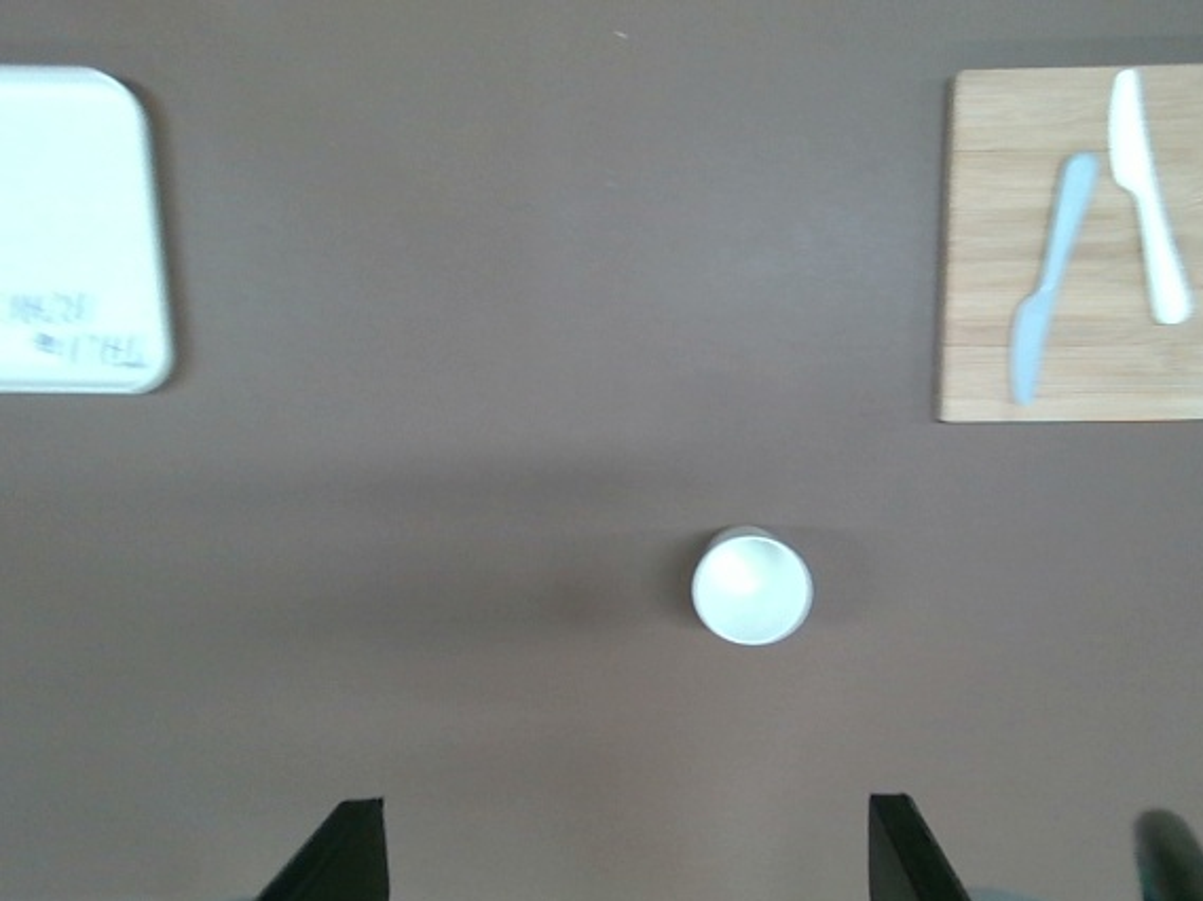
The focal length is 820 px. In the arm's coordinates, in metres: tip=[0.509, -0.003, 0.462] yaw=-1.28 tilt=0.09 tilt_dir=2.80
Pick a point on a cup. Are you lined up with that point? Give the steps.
Cup: at (749, 586)
Going straight down, the gripper lands at: (692, 475)
Error right in the picture ≈ 0.040 m
Error up in the picture ≈ -0.064 m
Picture right, in the arm's axes = (cos(yaw), sin(yaw)) = (cos(-1.28), sin(-1.28)) = (0.287, -0.958)
Picture up, in the arm's axes = (-sin(yaw), cos(yaw)) = (0.958, 0.287)
Move = error right × picture right + error up × picture up = 0.040 × (0.287, -0.958) + (-0.064) × (0.958, 0.287) = (-0.050, -0.057) m
New position = tip + move = (0.509, -0.003) + (-0.050, -0.057) = (0.459, -0.060) m
Length of the move = √((-0.050)² + (-0.057)²) = 0.076 m
Lined up (within 0.02 m)? 0.076 ≥ 0.02, so no
